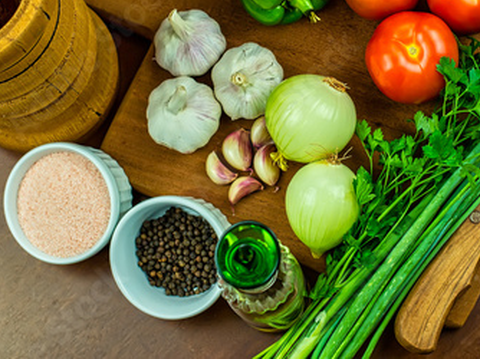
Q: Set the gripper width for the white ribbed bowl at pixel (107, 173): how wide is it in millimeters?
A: 89 millimetres
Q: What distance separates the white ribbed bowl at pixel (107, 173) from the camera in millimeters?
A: 664 millimetres
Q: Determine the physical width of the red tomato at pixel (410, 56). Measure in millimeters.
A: 66 millimetres
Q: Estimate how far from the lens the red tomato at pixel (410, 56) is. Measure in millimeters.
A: 643 millimetres
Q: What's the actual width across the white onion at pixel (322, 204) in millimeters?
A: 53 millimetres
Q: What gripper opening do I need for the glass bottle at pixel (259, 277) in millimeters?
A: 53 millimetres
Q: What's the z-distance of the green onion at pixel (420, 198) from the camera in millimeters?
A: 661 millimetres
